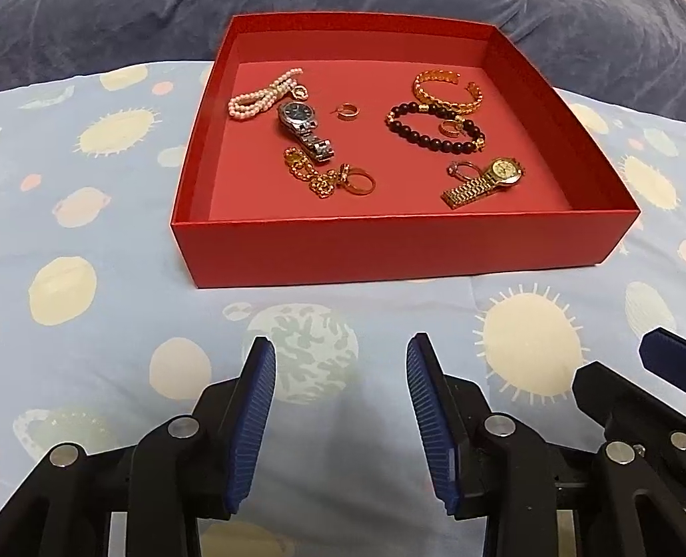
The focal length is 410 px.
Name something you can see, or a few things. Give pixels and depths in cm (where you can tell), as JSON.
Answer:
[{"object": "red tray", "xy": [407, 253], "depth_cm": 19.1}, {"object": "planet-print tablecloth", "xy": [8, 266], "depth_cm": 19.2}, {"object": "pearl bracelet", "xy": [264, 96]}]

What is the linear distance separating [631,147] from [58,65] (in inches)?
38.89

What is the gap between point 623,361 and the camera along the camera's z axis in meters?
0.192

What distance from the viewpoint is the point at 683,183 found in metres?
0.296

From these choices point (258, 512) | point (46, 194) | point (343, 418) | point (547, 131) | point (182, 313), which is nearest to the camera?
point (258, 512)

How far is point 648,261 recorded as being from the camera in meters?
0.234

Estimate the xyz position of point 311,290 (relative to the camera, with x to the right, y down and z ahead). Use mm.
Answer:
(-16, 6, 205)

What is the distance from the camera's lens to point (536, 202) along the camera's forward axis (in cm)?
25.1

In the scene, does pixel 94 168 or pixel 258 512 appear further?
pixel 94 168

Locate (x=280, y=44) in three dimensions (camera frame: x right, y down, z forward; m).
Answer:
(-0.055, -0.203, 0.315)

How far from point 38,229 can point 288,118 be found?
182mm

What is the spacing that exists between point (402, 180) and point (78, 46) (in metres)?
0.786

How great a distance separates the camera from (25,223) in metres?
0.211

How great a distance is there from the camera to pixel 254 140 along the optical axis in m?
0.266

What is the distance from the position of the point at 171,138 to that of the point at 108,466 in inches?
9.74

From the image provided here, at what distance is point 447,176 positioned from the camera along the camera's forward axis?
0.259 metres

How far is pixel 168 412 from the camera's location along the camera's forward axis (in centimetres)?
16.3

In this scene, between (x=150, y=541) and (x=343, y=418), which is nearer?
(x=150, y=541)
